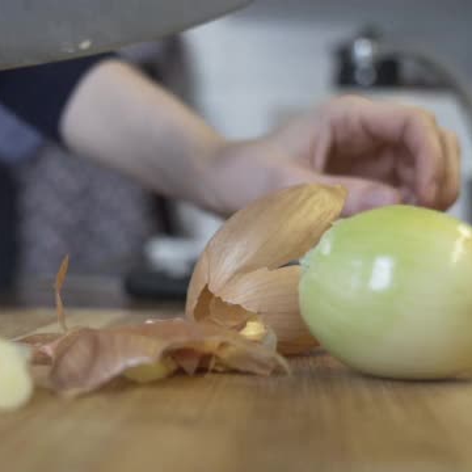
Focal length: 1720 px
> How far is the peeled white onion at column 409, row 295 from me, looking through this camera? (Unit: m)
0.575
